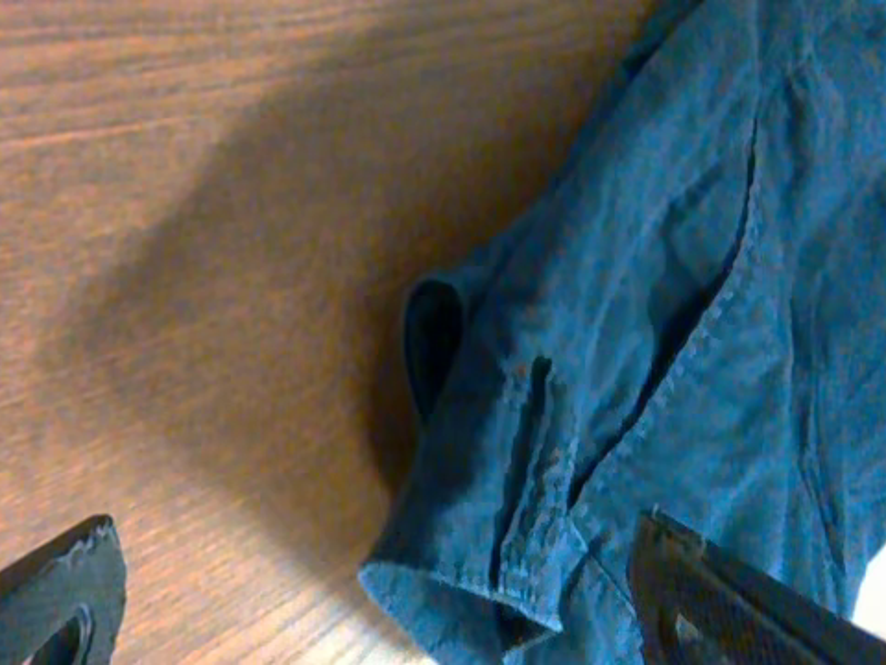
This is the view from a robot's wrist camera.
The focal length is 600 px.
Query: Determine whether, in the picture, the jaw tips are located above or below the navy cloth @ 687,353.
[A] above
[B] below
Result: B
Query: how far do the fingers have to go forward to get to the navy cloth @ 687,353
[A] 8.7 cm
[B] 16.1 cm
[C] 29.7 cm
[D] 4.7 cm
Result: A
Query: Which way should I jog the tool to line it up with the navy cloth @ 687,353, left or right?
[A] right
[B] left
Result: A
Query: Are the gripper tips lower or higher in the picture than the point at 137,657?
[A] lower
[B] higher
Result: B
